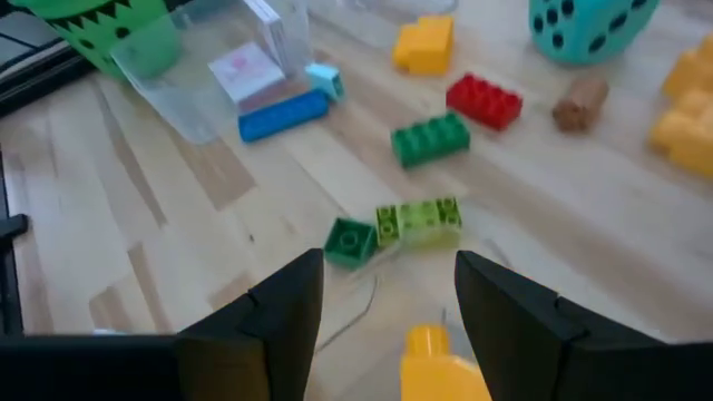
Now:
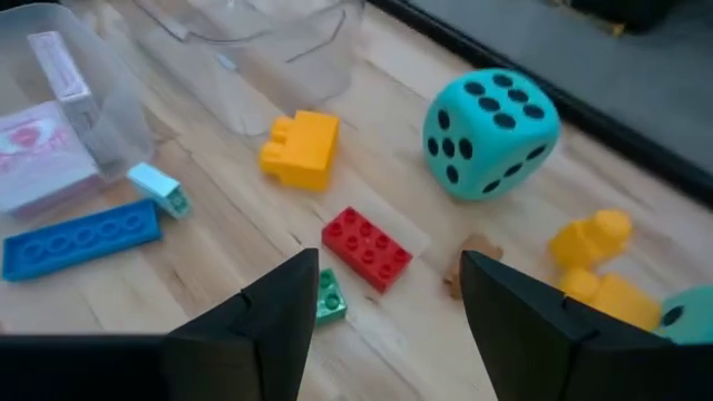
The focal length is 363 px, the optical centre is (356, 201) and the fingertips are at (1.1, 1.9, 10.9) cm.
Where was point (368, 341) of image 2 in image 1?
[487, 158]
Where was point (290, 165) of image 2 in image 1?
[416, 51]
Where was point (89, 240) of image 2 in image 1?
[285, 114]
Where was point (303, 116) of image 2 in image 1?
[424, 19]
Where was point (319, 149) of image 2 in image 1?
[439, 35]
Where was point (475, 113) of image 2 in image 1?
out of view
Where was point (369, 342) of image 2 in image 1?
[488, 159]
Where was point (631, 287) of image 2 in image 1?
out of view
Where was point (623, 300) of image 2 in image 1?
out of view
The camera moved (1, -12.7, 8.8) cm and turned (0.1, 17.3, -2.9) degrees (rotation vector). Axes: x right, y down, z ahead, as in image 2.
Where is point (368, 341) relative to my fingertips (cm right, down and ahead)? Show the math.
Match in image 1: (487, 158)
Lens distortion: small
Corrected for the turn = (487, 158) rotated by (-0.1, -17.3, 2.9) degrees = (374, 165)
Shift in y = 165 - 341 = -176 px
Pixels from centre = 165 - 201 = -36 px
Depth = (focal length × move down - pixels from centre × move ahead) / shift = (363 × (-12.7) - (-36) × 8.8) / (-176) = (-4610.1 - (-316.8)) / (-176) = -4293.3 / (-176) = 24.4 cm
Right of the camera = (x - centre x) × depth / focal length = (368 - 356) × 24.4 / 363 = 0.8 cm
Down from the camera = (y - centre y) × depth / focal length = (341 - 201) × 24.4 / 363 = 9.4 cm
From the fingertips = (right, down, depth) - fingertips = (0.8, 9.4, 24.4) - (1.1, 1.9, 10.9) = (-0.3, 7.5, 13.5) cm
Is that point where the fingertips would close? no
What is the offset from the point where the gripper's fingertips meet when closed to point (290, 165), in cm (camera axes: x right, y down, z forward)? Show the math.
Match in image 1: (416, 51)
Lens distortion: small
Corrected for the turn = (416, 51) rotated by (-0.1, -17.3, 2.9) degrees = (313, 53)
Shift in y = 53 - 165 = -112 px
Pixels from centre = 53 - 201 = -148 px
Depth = (focal length × move down - pixels from centre × move ahead) / shift = (363 × (-12.7) - (-148) × 8.8) / (-112) = (-4610.1 - (-1302.4)) / (-112) = -3307.7 / (-112) = 29.5 cm
Right of the camera = (x - centre x) × depth / focal length = (290 - 356) × 29.5 / 363 = -5.4 cm
Down from the camera = (y - centre y) × depth / focal length = (165 - 201) × 29.5 / 363 = -2.9 cm
From the fingertips = (right, down, depth) - fingertips = (-5.4, -2.9, 29.5) - (1.1, 1.9, 10.9) = (-6.5, -4.8, 18.6) cm
Is that point where the fingertips would close? no
